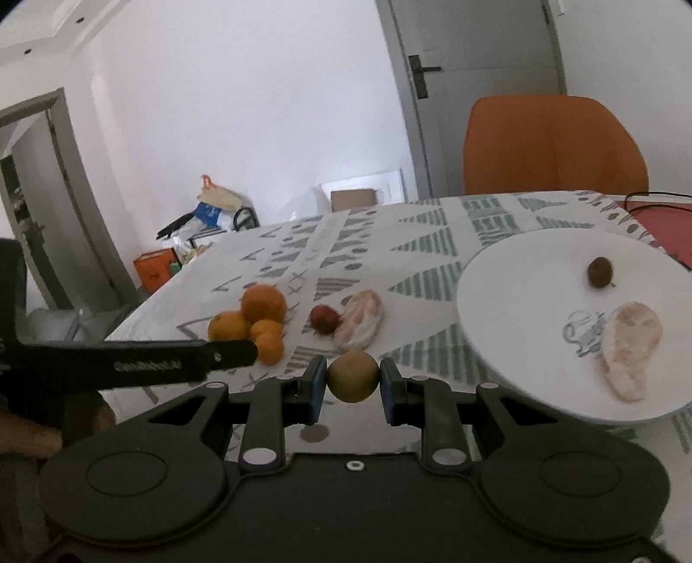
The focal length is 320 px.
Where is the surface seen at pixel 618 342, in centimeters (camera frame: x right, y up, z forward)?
(16.2, -3.4, 14.8)

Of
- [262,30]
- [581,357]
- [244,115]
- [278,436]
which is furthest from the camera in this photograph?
[244,115]

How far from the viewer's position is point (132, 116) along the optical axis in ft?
5.493

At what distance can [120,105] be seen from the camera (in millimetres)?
1629

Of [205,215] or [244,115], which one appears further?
[205,215]

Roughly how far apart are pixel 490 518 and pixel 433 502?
10mm

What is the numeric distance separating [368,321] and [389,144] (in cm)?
151.7

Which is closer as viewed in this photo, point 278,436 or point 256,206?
point 278,436

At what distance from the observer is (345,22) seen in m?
1.226

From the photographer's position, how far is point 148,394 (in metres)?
0.244

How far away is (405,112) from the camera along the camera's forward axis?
4.698 feet

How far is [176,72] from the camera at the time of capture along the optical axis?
1481 millimetres

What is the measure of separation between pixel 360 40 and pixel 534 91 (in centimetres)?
90.0

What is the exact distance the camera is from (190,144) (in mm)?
1743

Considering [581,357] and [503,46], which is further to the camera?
[503,46]

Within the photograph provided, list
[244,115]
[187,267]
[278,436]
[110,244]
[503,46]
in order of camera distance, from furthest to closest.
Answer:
1. [110,244]
2. [244,115]
3. [503,46]
4. [187,267]
5. [278,436]

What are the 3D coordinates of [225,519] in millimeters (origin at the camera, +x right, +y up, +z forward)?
(-20, -37, 38)

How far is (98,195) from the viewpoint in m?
1.906

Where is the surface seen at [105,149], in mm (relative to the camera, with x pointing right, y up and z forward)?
(-2009, 1100, 1846)

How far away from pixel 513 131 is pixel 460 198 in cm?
31.2

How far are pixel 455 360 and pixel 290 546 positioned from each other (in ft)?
0.622

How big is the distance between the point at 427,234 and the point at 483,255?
14.0 cm

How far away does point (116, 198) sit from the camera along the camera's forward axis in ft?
6.666
